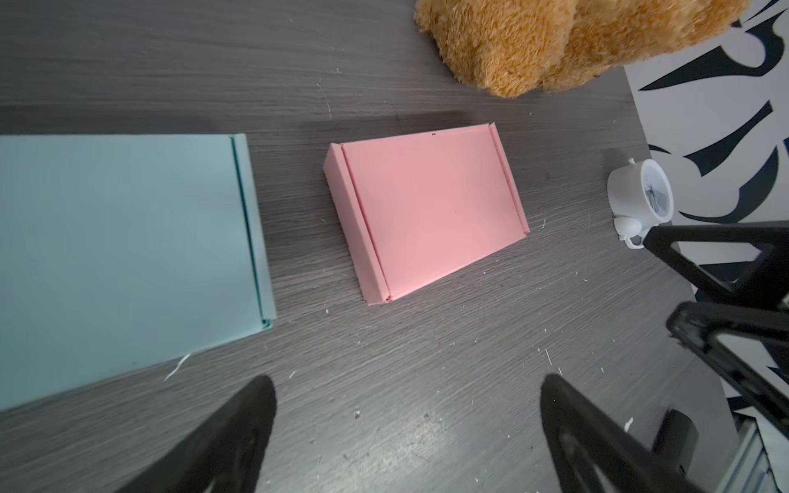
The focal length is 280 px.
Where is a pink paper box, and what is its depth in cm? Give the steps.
Pixel: (425, 197)
Edge pixels: (406, 135), (449, 273)
Size in the image = √((449 − 406)² + (273 − 135)²) = 145 px
True size ≈ 10.1 cm
Distance = focal length × true size / size in the image = 280 × 10.1 / 145 = 19.5 cm
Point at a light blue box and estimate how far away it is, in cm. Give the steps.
Pixel: (135, 281)
Edge pixels: (136, 136), (138, 368)
Size in the image = √((138 − 136)² + (368 − 136)²) = 232 px
True size ≈ 10.1 cm
Distance = focal length × true size / size in the image = 280 × 10.1 / 232 = 12.2 cm
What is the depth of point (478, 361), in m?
0.25
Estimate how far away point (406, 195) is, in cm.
19.7
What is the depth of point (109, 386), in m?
0.14
